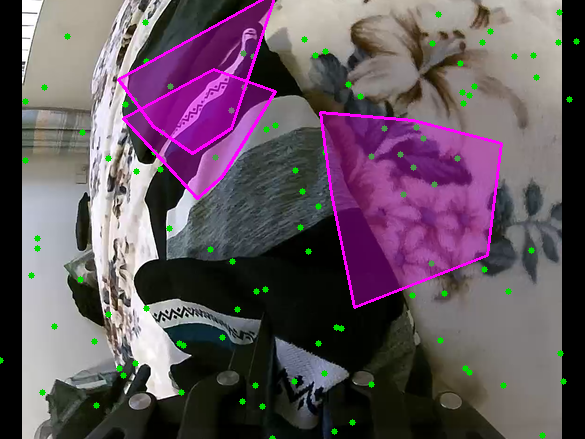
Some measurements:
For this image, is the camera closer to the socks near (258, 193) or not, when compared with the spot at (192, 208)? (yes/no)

yes

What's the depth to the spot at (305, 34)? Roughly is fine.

The depth is 266 mm.

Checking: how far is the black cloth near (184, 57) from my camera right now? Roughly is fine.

I'd say 340 mm.

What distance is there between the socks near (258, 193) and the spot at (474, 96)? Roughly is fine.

The distance is about 180 mm.

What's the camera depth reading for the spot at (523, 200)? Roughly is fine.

I'd say 140 mm.

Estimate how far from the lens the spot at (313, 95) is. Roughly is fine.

The camera is 258 mm from the spot at (313, 95).

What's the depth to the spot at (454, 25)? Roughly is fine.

It's 166 mm away.

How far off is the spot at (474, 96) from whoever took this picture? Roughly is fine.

163 mm.

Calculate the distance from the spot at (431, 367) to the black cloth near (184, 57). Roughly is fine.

Around 454 mm, point to point.

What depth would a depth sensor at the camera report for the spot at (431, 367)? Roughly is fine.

Somewhere near 172 mm.

